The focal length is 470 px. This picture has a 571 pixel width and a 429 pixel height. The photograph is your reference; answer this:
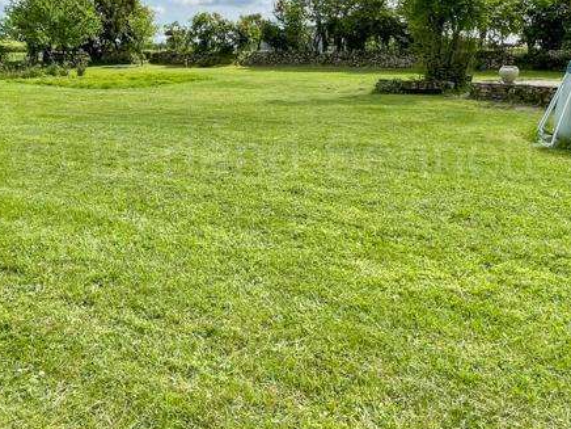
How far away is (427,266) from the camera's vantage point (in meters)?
3.25

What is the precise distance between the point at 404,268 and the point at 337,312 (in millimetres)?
734

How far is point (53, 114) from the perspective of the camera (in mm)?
10013

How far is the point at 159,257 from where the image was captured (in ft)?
11.1

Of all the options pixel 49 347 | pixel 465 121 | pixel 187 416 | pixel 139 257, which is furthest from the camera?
pixel 465 121

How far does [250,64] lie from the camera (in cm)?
3306

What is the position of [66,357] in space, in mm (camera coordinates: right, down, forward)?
(-1065, 677, 2364)

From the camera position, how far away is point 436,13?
47.4 ft

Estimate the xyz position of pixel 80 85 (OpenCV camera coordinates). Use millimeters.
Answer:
(-7661, -4843, 17082)

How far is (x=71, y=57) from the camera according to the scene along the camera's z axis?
28.0 meters

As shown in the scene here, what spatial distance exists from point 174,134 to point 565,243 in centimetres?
609

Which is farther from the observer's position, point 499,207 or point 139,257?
point 499,207

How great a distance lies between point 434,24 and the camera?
14812 mm

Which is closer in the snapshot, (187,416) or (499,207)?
(187,416)

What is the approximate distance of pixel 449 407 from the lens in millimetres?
2090

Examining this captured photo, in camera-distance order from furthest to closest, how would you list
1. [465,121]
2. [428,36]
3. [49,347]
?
[428,36] → [465,121] → [49,347]

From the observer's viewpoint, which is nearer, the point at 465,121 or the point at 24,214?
the point at 24,214

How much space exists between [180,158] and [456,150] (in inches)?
153

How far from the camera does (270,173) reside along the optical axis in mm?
5465

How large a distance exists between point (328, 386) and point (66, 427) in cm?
109

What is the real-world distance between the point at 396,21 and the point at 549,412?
33456 millimetres

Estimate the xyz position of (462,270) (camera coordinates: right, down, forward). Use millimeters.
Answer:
(1167, 352, 3206)

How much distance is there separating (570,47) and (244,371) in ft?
98.2
